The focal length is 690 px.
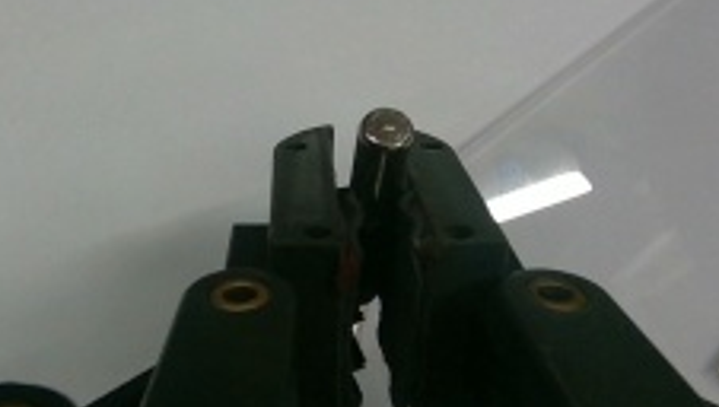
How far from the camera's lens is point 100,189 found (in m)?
0.146

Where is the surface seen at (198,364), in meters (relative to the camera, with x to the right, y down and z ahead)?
(-0.015, 0.015, 0.064)

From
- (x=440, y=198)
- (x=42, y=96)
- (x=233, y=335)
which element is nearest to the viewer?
(x=233, y=335)

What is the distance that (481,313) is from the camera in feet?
0.260

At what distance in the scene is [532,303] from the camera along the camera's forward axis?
7.4 centimetres

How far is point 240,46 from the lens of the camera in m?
0.170

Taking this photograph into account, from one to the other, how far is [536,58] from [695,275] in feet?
0.206

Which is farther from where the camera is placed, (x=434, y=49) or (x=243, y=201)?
(x=434, y=49)

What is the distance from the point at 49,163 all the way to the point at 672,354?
135 mm

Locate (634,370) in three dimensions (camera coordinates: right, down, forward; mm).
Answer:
(25, 15, 66)

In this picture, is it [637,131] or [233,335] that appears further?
[637,131]

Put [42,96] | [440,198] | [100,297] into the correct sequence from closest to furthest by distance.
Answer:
[440,198] → [100,297] → [42,96]

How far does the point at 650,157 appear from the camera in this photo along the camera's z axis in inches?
6.50

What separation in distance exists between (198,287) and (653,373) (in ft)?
0.148

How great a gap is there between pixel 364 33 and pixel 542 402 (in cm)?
12.7

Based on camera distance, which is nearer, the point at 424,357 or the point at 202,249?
the point at 424,357

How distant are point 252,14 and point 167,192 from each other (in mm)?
57

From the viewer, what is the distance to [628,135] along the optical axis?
0.168 m

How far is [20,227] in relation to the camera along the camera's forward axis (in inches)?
5.48

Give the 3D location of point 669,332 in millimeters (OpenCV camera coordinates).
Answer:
(61, 25, 144)

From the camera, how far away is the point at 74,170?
14.7 centimetres

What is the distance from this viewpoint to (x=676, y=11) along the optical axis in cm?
19.1

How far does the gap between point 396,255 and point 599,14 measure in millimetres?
127
